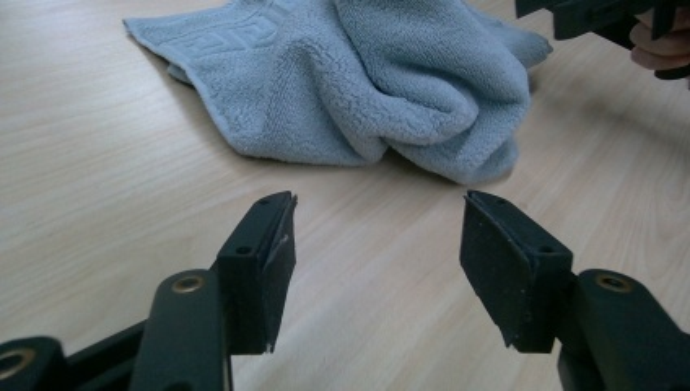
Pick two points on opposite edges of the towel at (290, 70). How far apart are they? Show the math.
Real size ≈ 24.9 cm
Edge pixels: (156, 54), (529, 100)
Apparent size = sqrt((529 - 156)^2 + (100 - 54)^2) = 376 px
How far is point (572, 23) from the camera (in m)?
0.26
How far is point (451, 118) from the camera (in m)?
0.19
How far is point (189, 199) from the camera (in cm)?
18.4
